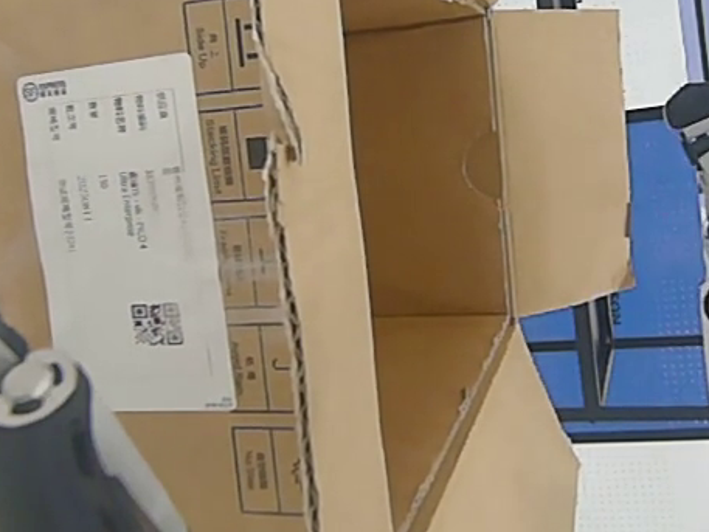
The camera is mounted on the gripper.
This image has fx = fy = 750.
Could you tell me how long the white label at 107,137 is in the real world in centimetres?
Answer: 12.7 cm
